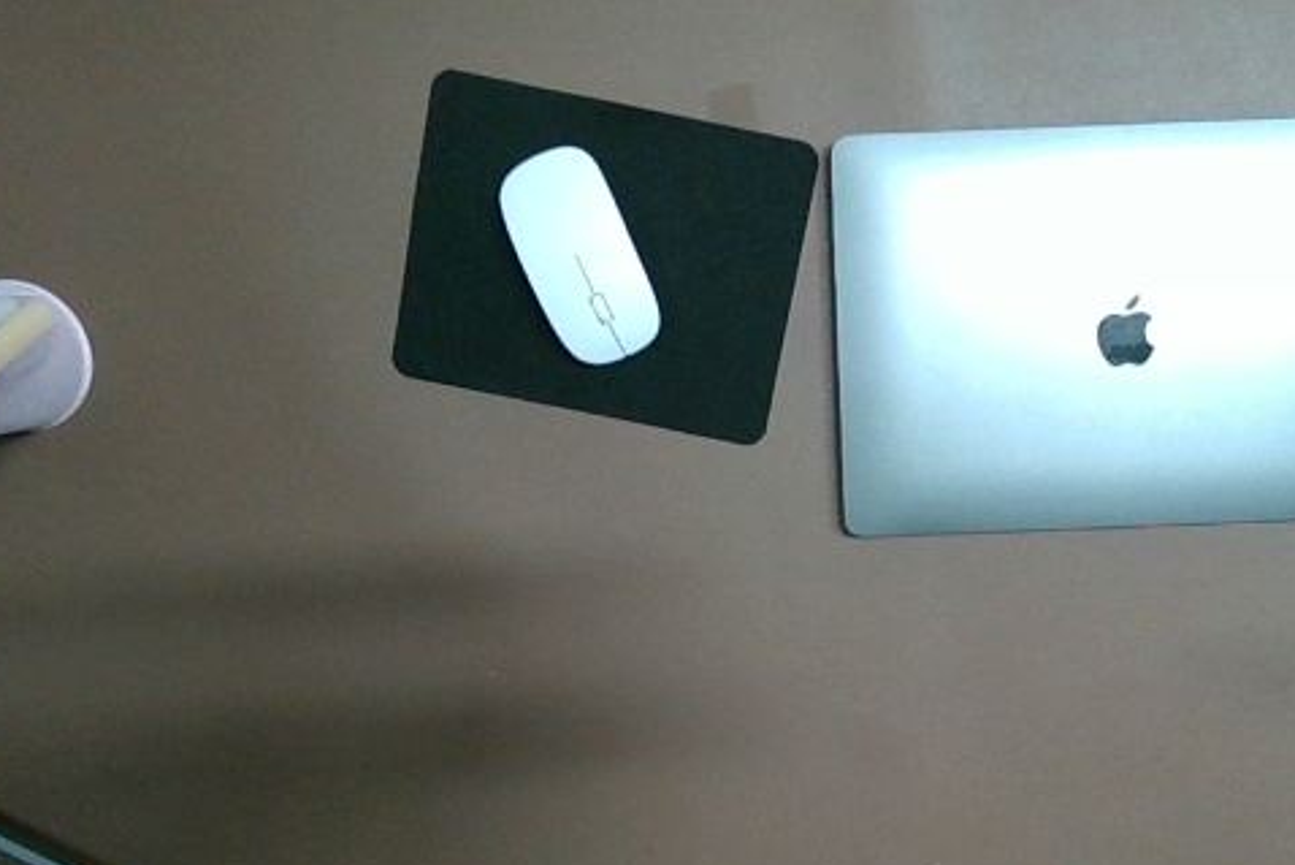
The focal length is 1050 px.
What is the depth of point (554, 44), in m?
0.541
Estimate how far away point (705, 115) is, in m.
0.546
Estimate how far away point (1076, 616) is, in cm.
58.7
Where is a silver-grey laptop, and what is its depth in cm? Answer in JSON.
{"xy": [1122, 324], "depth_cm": 55.6}
